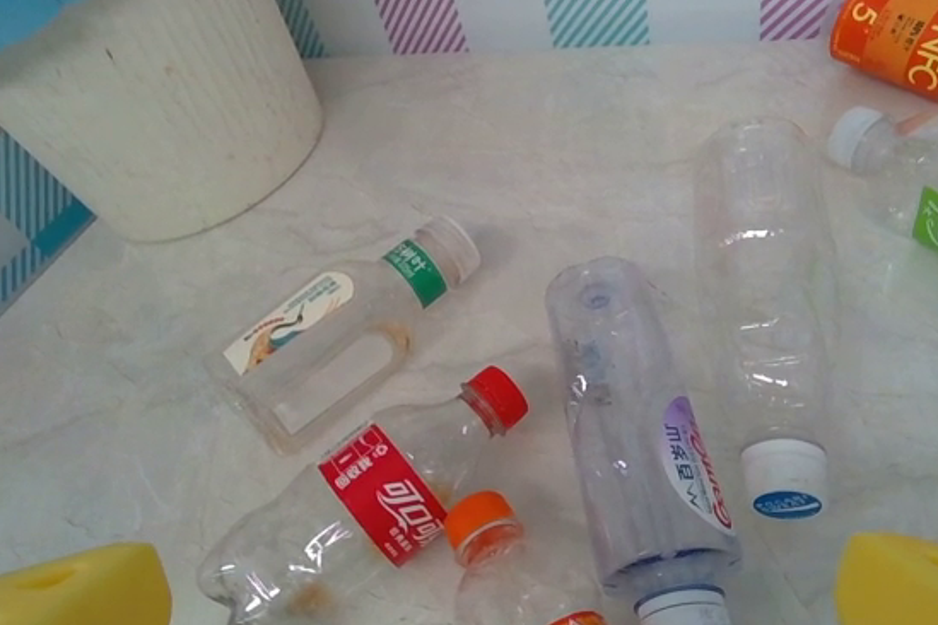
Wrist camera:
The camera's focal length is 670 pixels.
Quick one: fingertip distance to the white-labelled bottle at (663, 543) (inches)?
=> ~6.5 inches
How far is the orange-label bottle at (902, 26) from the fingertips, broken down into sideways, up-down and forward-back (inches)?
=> Right by 9.5 inches, up by 2.2 inches and forward by 14.2 inches
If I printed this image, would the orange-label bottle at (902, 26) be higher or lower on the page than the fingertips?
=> Higher
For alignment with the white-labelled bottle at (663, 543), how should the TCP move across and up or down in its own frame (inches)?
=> Right by 2.4 inches and down by 4.2 inches
